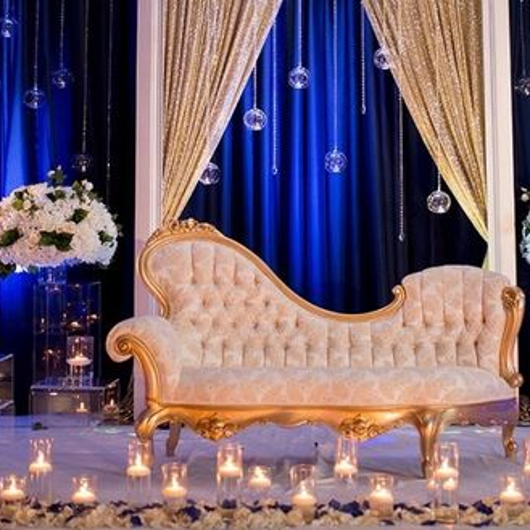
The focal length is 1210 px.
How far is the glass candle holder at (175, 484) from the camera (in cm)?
407.0
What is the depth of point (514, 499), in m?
4.36
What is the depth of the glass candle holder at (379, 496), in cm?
430.9
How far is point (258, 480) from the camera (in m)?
4.59
